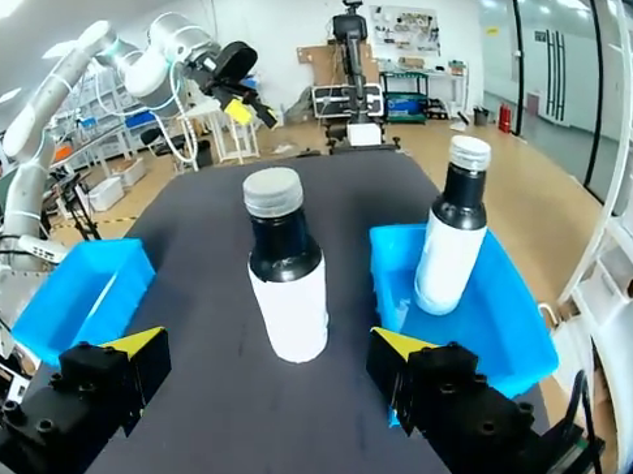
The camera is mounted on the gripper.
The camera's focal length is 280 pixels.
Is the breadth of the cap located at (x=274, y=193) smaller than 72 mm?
Yes

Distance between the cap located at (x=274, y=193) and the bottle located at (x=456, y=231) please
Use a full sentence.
The actual distance between the cap located at (x=274, y=193) and the bottle located at (x=456, y=231) is close to 175 mm.

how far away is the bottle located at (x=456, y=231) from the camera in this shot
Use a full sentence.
The estimated depth of the bottle located at (x=456, y=231) from the camera is 219 mm.

